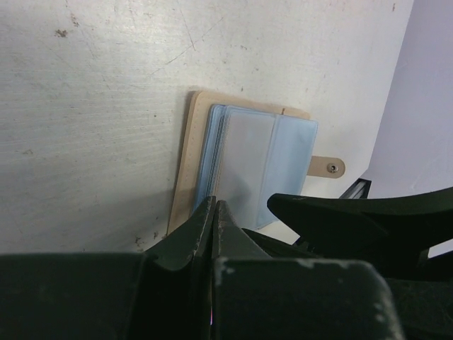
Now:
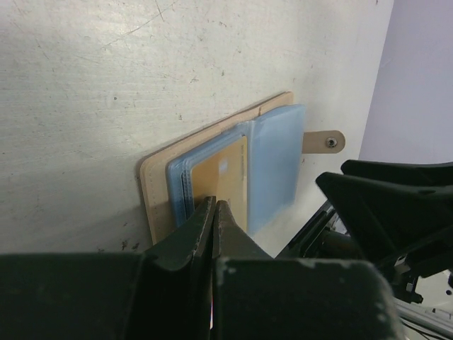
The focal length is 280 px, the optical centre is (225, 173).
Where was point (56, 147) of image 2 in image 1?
[111, 156]
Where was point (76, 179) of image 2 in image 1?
[123, 181]
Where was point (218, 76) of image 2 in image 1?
[238, 92]
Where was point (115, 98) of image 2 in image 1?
[155, 116]
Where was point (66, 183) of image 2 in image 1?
[116, 184]
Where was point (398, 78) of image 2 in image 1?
[413, 82]
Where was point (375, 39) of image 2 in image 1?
[391, 44]
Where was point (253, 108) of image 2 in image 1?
moved
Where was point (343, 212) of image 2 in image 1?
moved
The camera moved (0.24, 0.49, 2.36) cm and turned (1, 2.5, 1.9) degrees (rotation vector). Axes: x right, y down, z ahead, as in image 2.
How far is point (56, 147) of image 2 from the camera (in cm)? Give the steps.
In image 1: (111, 156)
Lens distortion: small
Without the rotation = (111, 156) rotated by (-1, -2.5, -1.9) degrees = (96, 165)
Disparity in x = 96 − 56 = 40 px
Pixels from centre = 96 − 225 = -129 px
Depth = (focal length × move right − pixels from centre × move ahead) / disparity = (280 × 0.24 − (-129) × 2.36) / 40 = (67.2 − (-304.44)) / 40 = 371.64 / 40 = 9.3 cm
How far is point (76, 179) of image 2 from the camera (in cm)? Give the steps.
In image 1: (123, 181)
Lens distortion: small
Without the rotation = (123, 181) rotated by (-1, -2.5, -1.9) degrees = (109, 190)
Disparity in x = 109 − 76 = 33 px
Pixels from centre = 109 − 225 = -116 px
Depth = (focal length × move right − pixels from centre × move ahead) / disparity = (280 × 0.24 − (-116) × 2.36) / 33 = (67.2 − (-273.76)) / 33 = 340.96 / 33 = 10.3 cm
